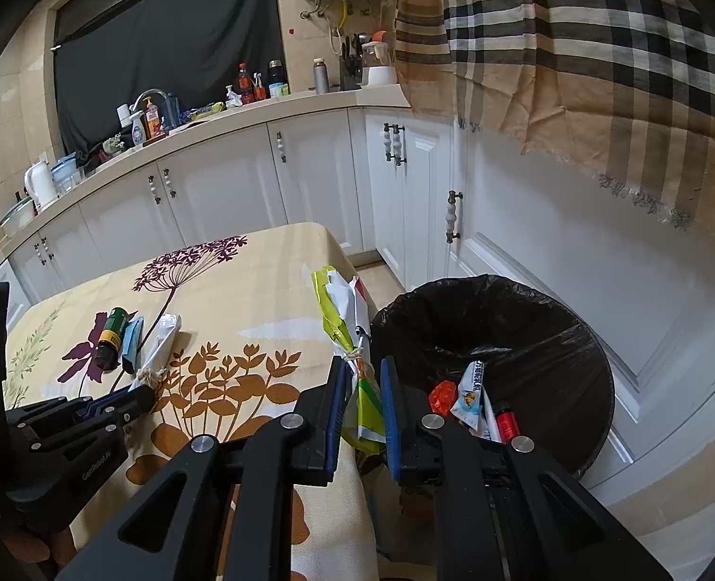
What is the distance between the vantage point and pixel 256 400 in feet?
0.539

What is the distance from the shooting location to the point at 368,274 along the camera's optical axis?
128.8 centimetres

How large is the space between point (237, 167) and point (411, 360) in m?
0.936

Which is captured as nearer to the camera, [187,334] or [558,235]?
[187,334]

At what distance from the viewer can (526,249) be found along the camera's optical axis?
403 millimetres

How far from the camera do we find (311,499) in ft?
0.377

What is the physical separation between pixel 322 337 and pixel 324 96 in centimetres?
96.7

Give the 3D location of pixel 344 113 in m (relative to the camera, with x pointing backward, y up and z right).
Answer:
(-0.919, 0.645, -0.050)

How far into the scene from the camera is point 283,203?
42.10 inches

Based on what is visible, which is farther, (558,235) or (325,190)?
(325,190)

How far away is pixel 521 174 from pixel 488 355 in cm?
27.2

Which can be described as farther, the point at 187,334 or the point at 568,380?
the point at 568,380

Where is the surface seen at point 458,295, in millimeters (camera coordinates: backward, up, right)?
(-354, -6, 127)

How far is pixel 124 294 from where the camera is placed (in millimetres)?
291

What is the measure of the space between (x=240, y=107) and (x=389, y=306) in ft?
4.769

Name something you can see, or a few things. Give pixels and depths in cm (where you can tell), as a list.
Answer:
- checked cloth [575,84]
- bin [528,329]: 32.7 cm

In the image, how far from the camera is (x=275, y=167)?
3.203 ft

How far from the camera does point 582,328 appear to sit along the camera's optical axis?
0.256m
